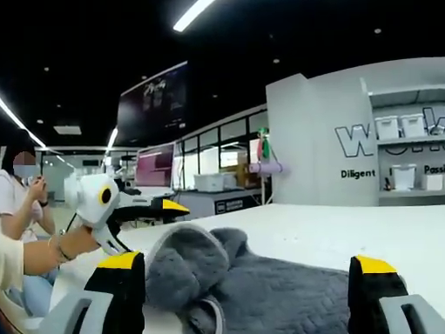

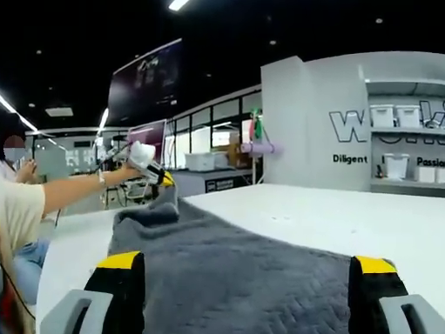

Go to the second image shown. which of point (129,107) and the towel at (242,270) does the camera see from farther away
Point (129,107) is the more distant one.
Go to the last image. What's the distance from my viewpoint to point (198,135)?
I'd say 208.0 in.
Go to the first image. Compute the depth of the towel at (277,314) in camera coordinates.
I'd estimate 6.7 in.
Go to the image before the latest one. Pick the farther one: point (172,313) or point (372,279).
It would be point (172,313).
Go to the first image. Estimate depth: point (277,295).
8.3 in from the camera.
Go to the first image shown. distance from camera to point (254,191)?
Approximately 109.9 in.
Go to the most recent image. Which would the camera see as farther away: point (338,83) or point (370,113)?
Probably point (338,83).
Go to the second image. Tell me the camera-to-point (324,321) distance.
4.6 in.
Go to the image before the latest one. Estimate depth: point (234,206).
It's 100.5 in away.
